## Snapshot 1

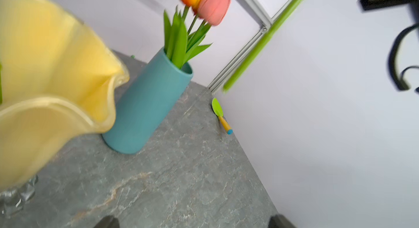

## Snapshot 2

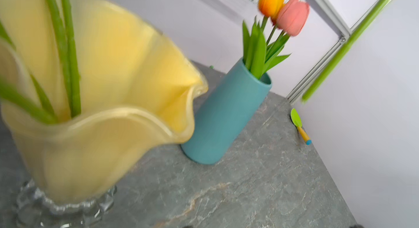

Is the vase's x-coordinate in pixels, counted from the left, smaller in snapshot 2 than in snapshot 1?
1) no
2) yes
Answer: 1)
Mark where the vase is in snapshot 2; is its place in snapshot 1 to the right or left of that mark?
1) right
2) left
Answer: 2)
